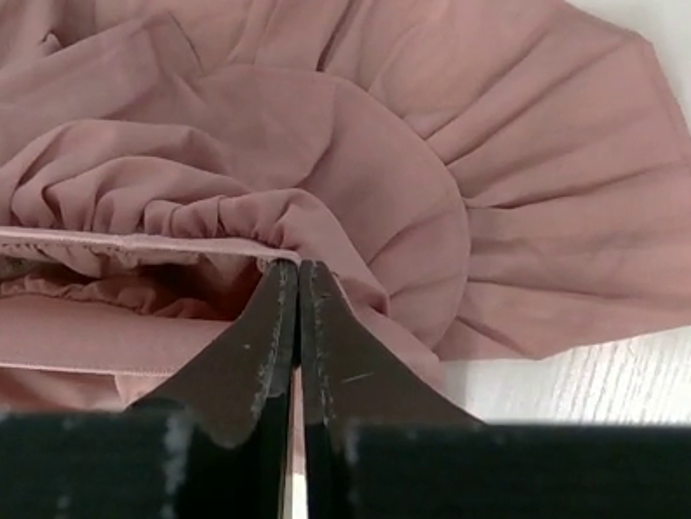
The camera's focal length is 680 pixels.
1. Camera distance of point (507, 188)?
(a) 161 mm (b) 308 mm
b
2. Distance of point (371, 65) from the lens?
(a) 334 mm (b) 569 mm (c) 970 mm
a
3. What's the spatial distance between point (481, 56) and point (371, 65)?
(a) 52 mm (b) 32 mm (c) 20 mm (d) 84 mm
a
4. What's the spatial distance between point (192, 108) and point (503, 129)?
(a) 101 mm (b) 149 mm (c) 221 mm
b
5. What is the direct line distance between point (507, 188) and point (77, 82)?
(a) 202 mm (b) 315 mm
a
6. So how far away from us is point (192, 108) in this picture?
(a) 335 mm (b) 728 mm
a
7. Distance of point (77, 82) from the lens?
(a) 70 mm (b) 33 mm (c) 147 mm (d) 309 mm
d
